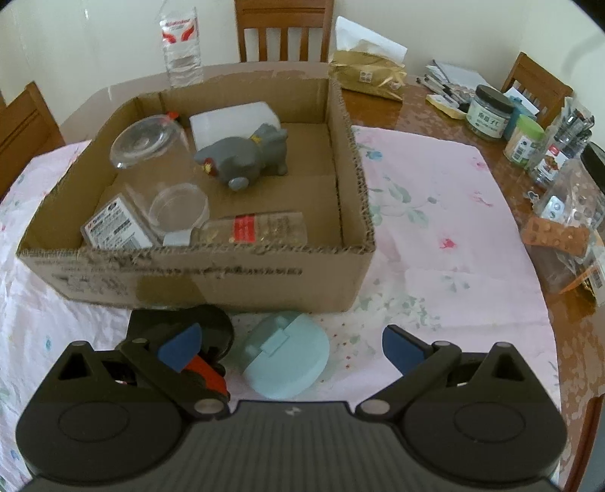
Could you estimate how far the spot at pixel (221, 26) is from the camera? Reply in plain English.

Depth: 83.3 cm.

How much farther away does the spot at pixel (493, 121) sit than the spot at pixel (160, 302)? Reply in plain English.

Looks like 13.3 cm.

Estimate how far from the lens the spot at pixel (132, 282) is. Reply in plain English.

That's 15.8 cm.

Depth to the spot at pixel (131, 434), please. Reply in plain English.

I'd estimate 4.1 cm.

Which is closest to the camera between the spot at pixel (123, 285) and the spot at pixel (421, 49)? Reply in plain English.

The spot at pixel (123, 285) is nearer.

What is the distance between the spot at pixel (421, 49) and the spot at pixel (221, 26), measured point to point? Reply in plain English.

About 86.4 cm.

